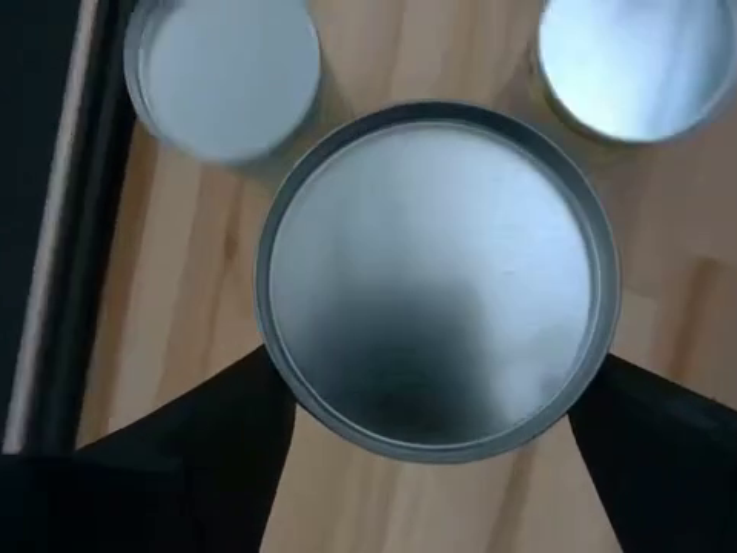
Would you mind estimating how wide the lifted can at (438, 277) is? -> 6.7 cm
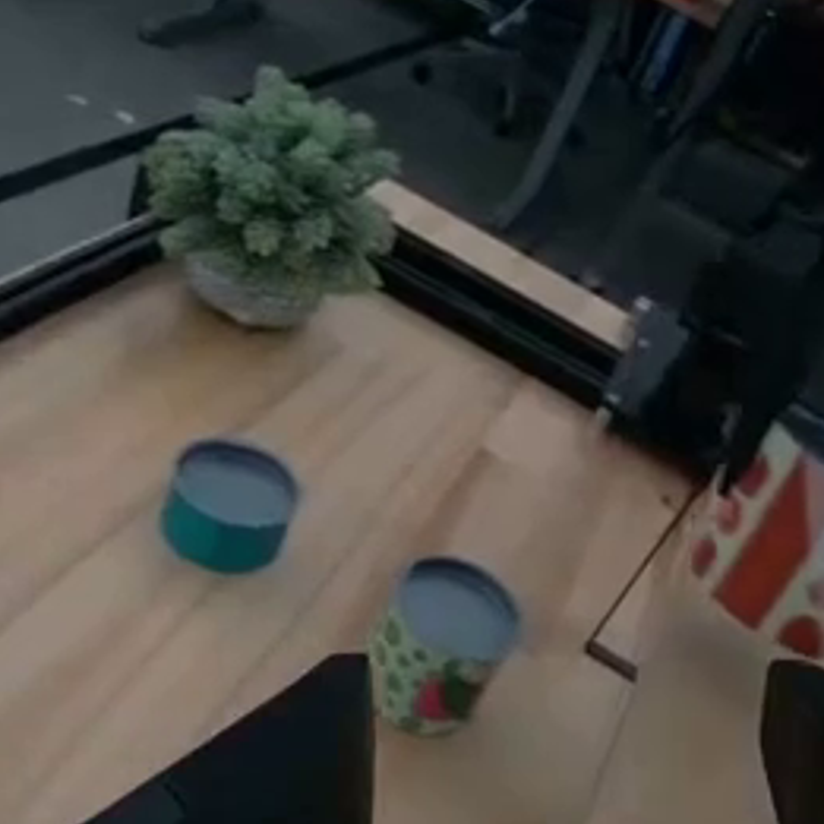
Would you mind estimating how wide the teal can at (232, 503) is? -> 5.9 cm
